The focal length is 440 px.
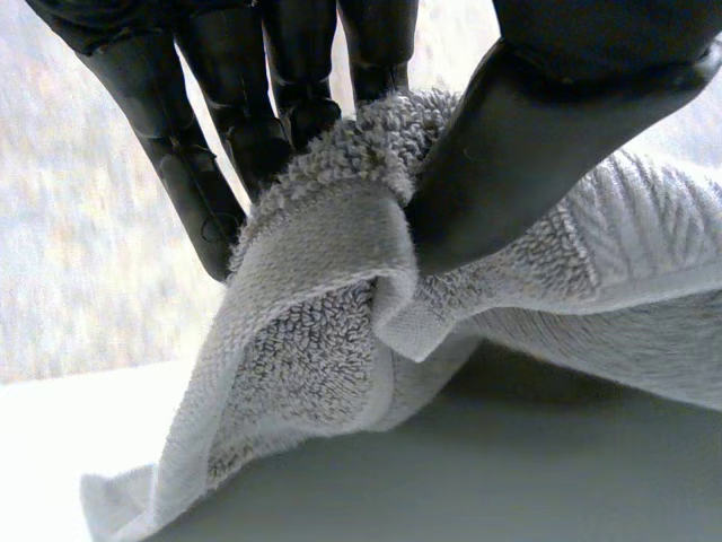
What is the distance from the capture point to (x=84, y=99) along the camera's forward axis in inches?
18.88

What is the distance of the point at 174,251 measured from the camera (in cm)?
53.9

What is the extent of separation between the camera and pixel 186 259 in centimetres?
54.6

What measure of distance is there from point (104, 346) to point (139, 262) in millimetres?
105

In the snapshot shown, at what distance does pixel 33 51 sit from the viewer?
1.493 feet

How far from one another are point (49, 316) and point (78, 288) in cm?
4.2

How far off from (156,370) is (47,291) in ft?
0.476

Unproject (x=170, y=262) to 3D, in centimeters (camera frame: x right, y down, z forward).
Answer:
(-23.3, -1.5, 53.8)

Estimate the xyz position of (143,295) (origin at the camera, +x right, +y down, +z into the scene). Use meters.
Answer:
(-0.261, 0.025, 0.527)

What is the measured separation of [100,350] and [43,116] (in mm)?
262

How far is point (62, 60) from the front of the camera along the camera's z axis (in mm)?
467

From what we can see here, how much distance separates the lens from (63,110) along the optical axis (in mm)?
472

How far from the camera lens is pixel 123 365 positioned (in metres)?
0.523

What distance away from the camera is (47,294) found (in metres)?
0.482

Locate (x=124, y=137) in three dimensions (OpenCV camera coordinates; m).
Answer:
(-0.271, -0.157, 0.502)

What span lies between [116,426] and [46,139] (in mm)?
311

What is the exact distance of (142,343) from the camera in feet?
1.743

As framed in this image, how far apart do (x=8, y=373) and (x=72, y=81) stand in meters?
0.321
